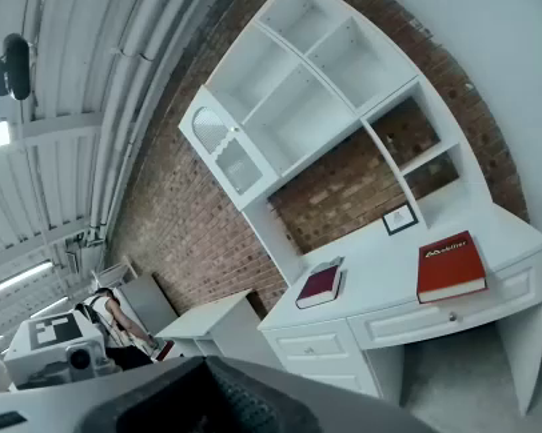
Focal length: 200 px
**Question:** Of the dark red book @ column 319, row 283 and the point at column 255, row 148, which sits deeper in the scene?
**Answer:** point at column 255, row 148

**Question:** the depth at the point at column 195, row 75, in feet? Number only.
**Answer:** 4.4

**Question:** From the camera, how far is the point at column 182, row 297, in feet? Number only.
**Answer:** 7.4

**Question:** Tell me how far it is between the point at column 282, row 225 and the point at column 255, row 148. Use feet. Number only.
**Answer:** 1.9

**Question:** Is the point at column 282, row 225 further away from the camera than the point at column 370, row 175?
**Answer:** yes

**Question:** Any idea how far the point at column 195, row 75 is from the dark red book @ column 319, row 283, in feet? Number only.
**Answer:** 5.2

